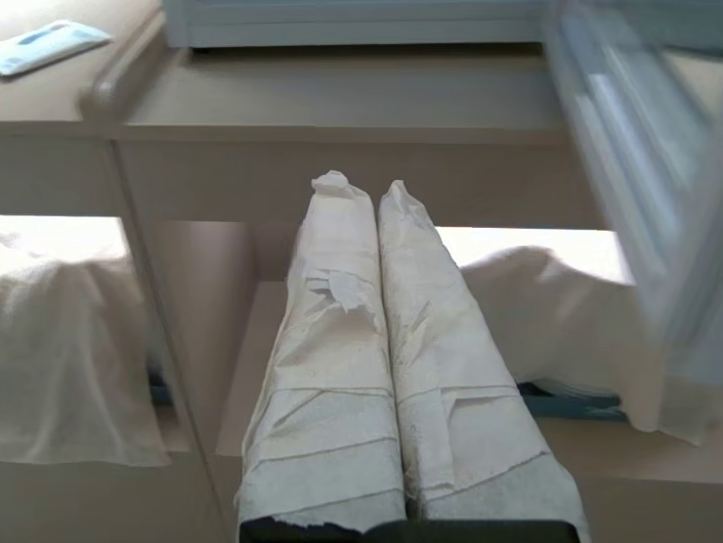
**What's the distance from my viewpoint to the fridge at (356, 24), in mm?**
579mm

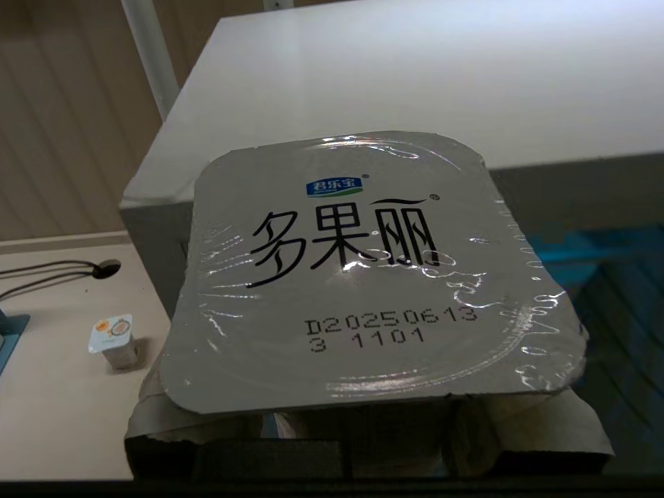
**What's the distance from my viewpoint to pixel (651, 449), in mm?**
395mm

